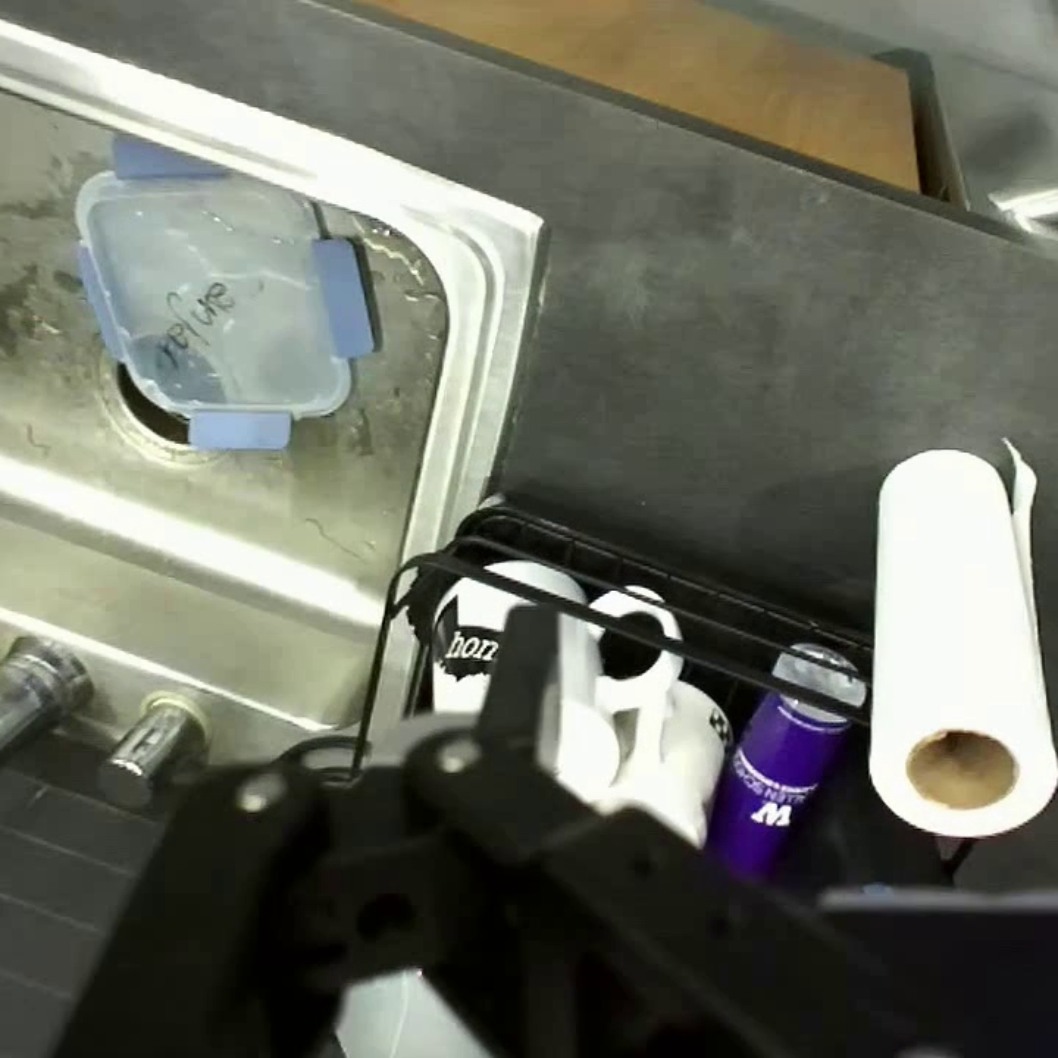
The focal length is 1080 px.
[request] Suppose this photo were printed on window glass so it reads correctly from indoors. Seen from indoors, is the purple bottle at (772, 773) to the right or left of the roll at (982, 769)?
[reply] left
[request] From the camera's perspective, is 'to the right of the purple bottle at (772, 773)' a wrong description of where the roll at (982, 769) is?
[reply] no
